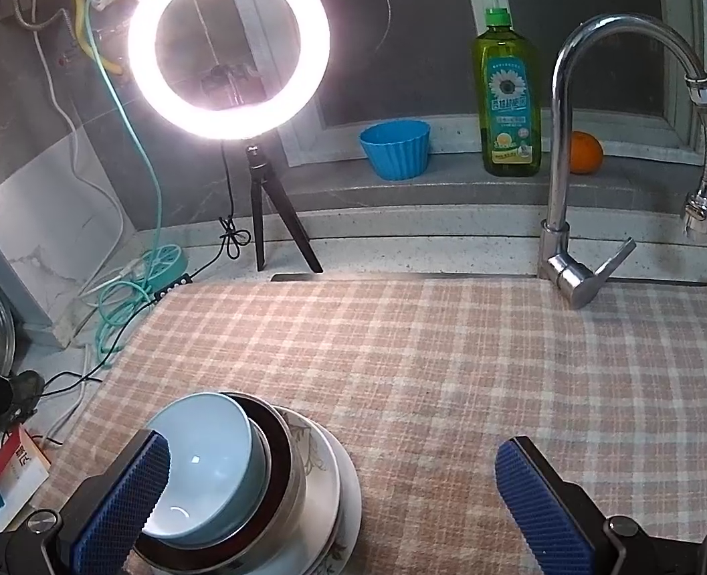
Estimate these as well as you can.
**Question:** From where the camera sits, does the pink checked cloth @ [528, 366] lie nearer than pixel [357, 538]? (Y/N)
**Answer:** N.

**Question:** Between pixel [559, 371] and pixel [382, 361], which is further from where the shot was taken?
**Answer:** pixel [382, 361]

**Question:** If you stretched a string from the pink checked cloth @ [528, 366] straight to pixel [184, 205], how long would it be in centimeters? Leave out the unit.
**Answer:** 64.7

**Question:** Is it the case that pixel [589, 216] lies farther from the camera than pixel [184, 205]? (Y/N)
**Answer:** N.

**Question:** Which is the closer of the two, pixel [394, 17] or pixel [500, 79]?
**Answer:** pixel [500, 79]

